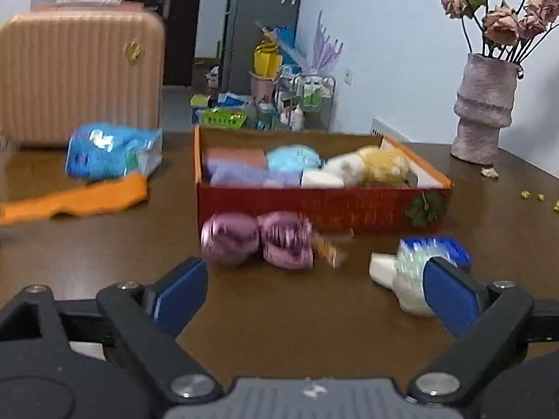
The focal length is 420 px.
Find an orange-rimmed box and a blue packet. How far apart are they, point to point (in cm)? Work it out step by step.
Orange-rimmed box: pixel (373, 207), depth ≈ 50.8 cm
Blue packet: pixel (101, 152), depth ≈ 54.9 cm
Offset across the image ≈ 38.5 cm
Depth offset = 54.9 − 50.8 = 4.1 cm
Straight-line distance = √(offset across the image² + depth offset²) = √(38.5² + 4.1²) = 38.7 cm
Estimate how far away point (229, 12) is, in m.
3.071
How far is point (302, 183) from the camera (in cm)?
59.2
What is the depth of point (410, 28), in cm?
161.9
